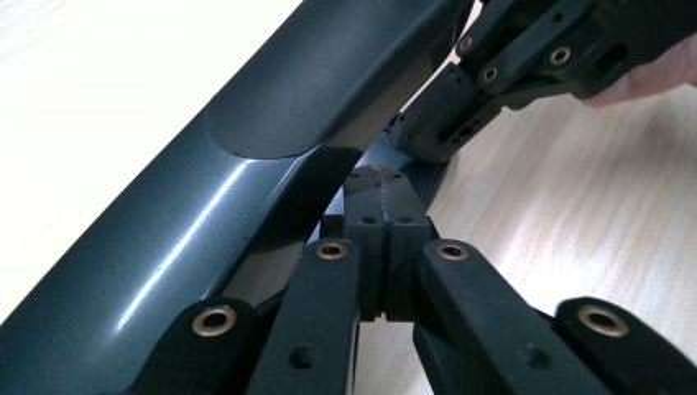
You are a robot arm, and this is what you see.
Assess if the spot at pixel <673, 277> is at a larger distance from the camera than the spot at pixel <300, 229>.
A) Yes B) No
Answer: A) Yes
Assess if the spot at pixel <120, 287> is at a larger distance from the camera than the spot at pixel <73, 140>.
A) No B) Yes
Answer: A) No
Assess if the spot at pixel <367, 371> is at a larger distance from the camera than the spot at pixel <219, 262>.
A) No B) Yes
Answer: B) Yes
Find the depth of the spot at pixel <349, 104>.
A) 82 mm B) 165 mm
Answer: A) 82 mm
